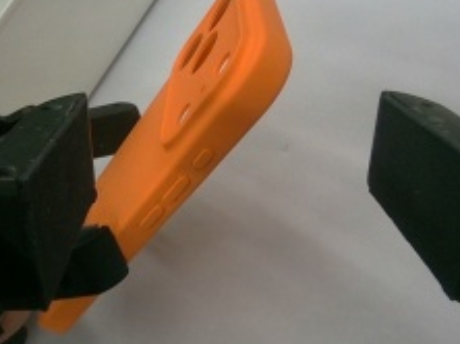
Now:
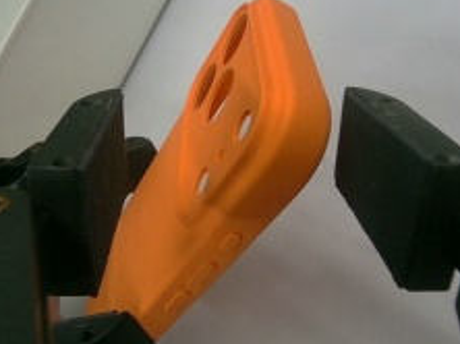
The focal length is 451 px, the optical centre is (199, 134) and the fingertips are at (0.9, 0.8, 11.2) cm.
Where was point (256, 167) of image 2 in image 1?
[228, 96]
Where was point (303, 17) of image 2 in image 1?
[279, 1]
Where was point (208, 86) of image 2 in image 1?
[194, 49]
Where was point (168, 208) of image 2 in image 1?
[152, 143]
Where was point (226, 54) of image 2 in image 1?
[212, 24]
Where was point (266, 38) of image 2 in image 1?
[247, 5]
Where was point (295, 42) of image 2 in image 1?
[270, 11]
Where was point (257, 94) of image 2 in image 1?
[236, 41]
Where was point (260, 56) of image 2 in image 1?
[241, 17]
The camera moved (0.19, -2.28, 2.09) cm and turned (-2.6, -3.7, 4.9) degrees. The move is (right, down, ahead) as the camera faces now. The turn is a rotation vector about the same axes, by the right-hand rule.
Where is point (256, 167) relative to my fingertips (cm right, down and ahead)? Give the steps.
Same point in image 1: (228, 96)
Lens distortion: small
Without the rotation = (228, 96) rotated by (2.6, 3.7, -4.9) degrees = (253, 71)
Parallax in y = 71 - 167 = -96 px
Pixels from centre = 71 - 134 = -63 px
Depth = (focal length * move down - pixels from centre * move ahead) / parallax = (451 * (-2.28) - (-63) * 2.09) / (-96) = (-1028.28 - (-131.67)) / (-96) = -896.61 / (-96) = 9.3 cm
Right of the camera = (x - centre x) * depth / focal length = (256 - 199) * 9.3 / 451 = 1.2 cm
Down from the camera = (y - centre y) * depth / focal length = (167 - 134) * 9.3 / 451 = 0.7 cm
Offset = (right, down, depth) - fingertips = (1.2, 0.7, 9.3) - (0.9, 0.8, 11.2) = (0.3, -0.1, -1.9) cm
Between the fingers? yes
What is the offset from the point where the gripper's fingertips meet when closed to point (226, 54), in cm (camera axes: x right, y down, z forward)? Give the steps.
Same point in image 1: (212, 24)
Lens distortion: small
Without the rotation = (212, 24) rotated by (2.6, 3.7, -4.9) degrees = (231, 0)
Parallax in y = 0 - 54 = -54 px
Pixels from centre = 0 - 134 = -134 px
Depth = (focal length * move down - pixels from centre * move ahead) / parallax = (451 * (-2.28) - (-134) * 2.09) / (-54) = (-1028.28 - (-280.06)) / (-54) = -748.22 / (-54) = 13.9 cm
Right of the camera = (x - centre x) * depth / focal length = (226 - 199) * 13.9 / 451 = 0.8 cm
Down from the camera = (y - centre y) * depth / focal length = (54 - 134) * 13.9 / 451 = -2.5 cm
Offset = (right, down, depth) - fingertips = (0.8, -2.5, 13.9) - (0.9, 0.8, 11.2) = (-0.1, -3.3, 2.7) cm
Between the fingers? no
